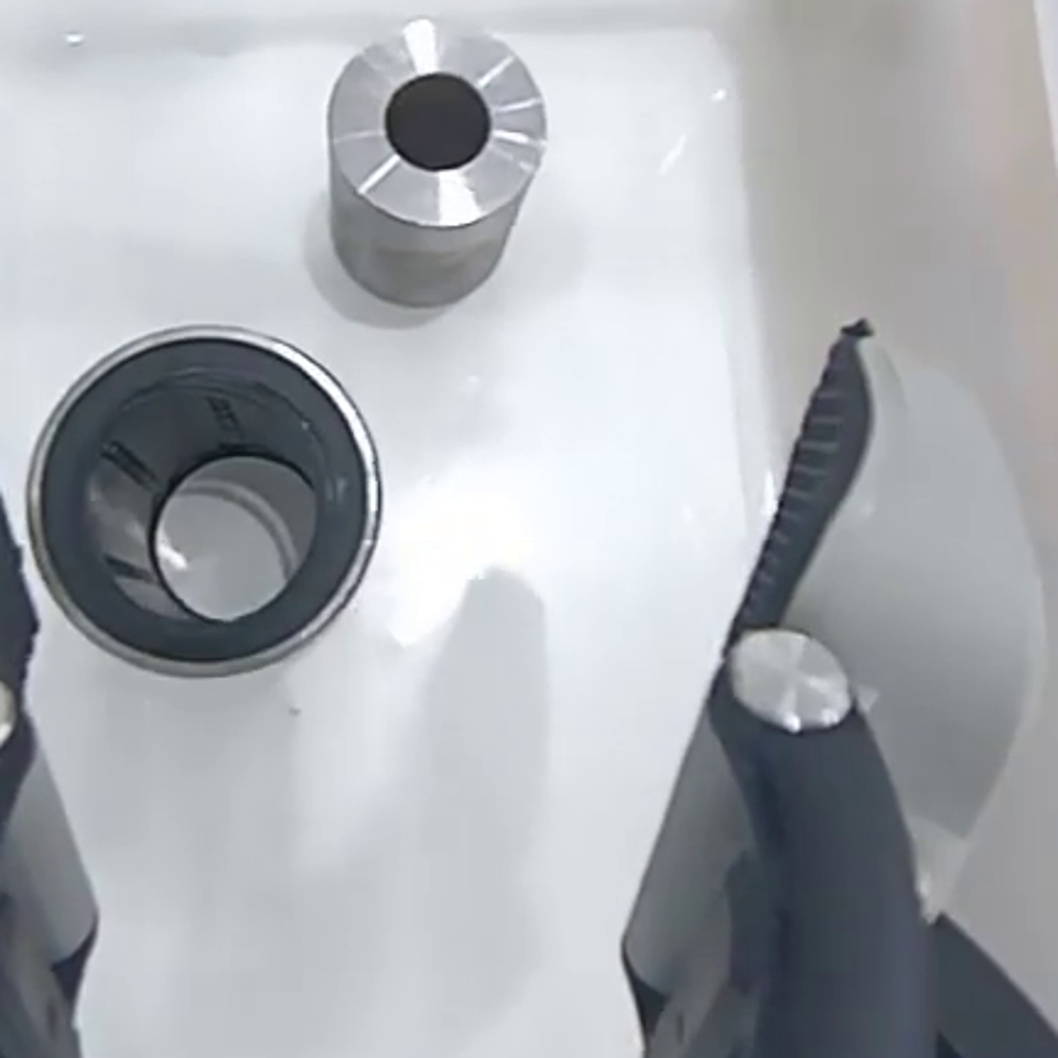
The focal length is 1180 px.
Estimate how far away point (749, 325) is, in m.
0.25
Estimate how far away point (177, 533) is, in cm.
23.8
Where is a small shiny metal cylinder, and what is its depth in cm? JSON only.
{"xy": [430, 114], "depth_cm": 20.5}
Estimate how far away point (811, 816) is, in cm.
7.9
